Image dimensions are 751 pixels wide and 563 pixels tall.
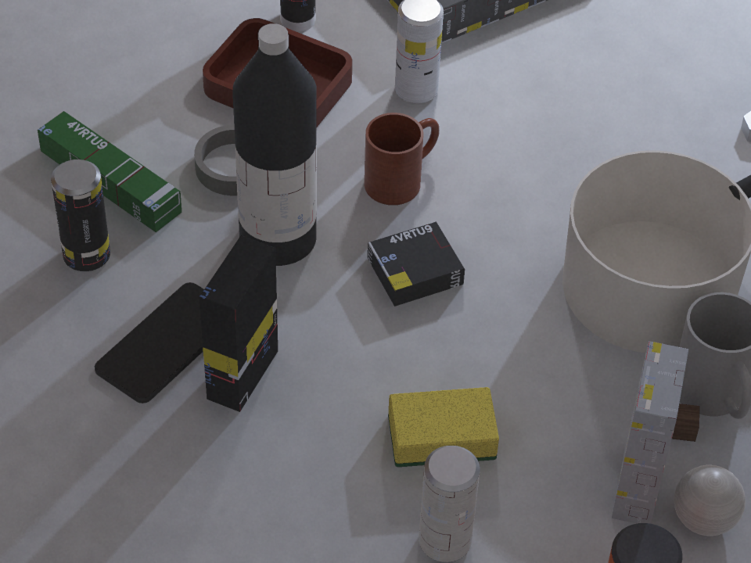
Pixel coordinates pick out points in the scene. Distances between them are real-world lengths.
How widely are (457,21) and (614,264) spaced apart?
0.41 m

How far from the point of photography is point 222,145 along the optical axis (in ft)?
7.37

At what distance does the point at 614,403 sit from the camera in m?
2.02

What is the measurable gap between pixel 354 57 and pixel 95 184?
46.1 centimetres

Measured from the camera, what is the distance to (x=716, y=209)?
2117mm

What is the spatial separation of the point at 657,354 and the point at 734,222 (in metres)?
0.33

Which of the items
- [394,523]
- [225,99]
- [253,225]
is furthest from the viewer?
[225,99]

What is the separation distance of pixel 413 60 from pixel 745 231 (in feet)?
1.48

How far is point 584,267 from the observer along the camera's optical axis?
6.634ft

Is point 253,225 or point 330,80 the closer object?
point 253,225

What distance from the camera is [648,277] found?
2.13 m

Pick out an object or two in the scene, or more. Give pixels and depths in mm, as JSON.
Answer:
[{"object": "can", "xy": [418, 50], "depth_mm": 2230}]

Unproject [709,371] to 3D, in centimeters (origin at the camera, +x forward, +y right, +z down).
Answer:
(195.4, 34.5, 9.3)

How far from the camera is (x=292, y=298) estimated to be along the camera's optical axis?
2099 millimetres

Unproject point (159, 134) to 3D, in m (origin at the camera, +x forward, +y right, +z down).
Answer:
(2.258, -0.258, -0.175)

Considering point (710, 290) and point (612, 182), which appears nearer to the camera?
point (710, 290)

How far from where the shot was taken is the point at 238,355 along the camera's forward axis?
1927 millimetres

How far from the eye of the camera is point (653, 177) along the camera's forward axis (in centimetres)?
212.8
